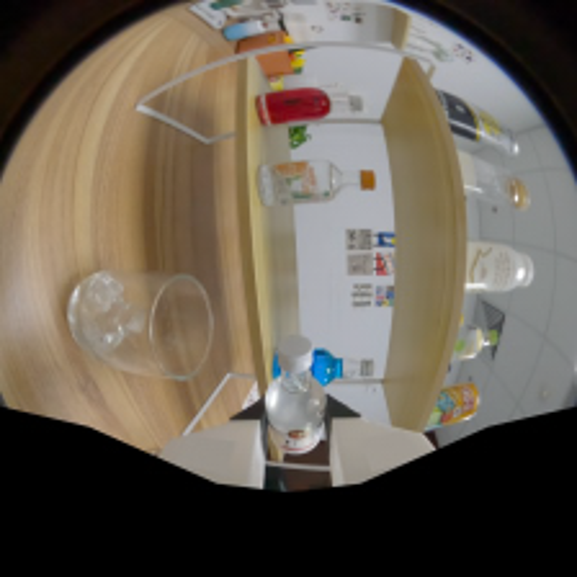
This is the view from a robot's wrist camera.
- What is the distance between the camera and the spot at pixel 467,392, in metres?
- ~0.189 metres.
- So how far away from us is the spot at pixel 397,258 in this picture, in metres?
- ~0.309 metres.
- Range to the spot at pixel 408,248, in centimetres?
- ~25.6 centimetres.
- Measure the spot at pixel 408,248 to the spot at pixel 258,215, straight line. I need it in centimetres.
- ~19.5 centimetres.
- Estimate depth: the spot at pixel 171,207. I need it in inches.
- ~10.8 inches.
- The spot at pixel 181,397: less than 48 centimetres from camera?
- Yes.
